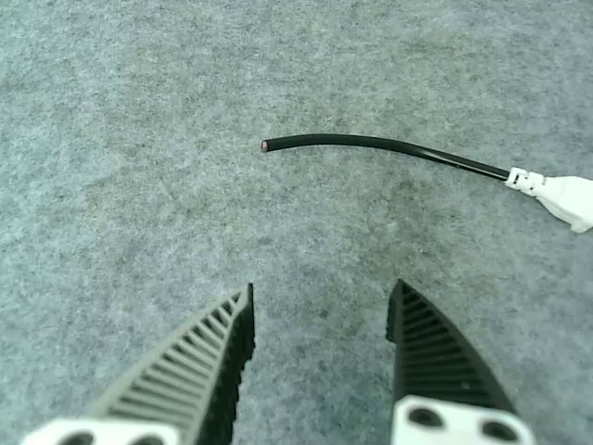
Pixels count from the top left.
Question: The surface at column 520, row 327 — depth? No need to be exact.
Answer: Roughly 17 cm.

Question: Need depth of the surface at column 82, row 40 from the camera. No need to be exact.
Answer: About 25 cm from the camera.

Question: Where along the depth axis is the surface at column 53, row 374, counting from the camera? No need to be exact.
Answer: Its depth is about 17 cm.

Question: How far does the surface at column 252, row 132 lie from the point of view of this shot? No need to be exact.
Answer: 22 cm or so.

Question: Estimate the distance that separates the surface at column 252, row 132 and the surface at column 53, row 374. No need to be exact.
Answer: approx 14 cm

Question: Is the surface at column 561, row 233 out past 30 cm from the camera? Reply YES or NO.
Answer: NO

